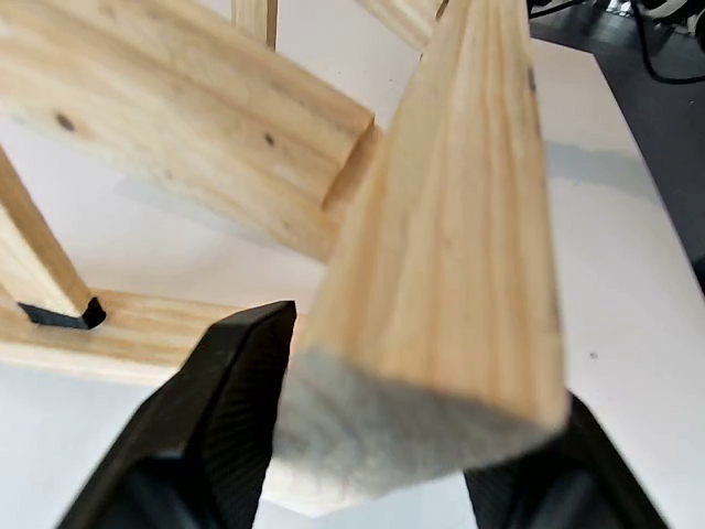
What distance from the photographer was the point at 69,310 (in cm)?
12.6

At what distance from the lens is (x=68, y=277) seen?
0.120m

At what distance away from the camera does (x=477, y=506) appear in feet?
0.218

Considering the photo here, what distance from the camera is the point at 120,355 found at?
131 mm

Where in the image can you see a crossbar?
[188, 132]

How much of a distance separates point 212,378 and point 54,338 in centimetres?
12.2

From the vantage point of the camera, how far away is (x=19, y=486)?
0.420ft

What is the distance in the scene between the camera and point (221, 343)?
0.214 ft

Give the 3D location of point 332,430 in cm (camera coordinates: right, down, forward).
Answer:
(-0.5, 2.7, 6.4)

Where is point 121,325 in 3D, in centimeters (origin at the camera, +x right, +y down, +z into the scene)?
(-9.9, 1.5, 13.9)

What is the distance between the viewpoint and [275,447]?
0.074m

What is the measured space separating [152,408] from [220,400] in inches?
0.48

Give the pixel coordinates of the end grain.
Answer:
[441,274]

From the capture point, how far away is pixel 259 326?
0.070 m
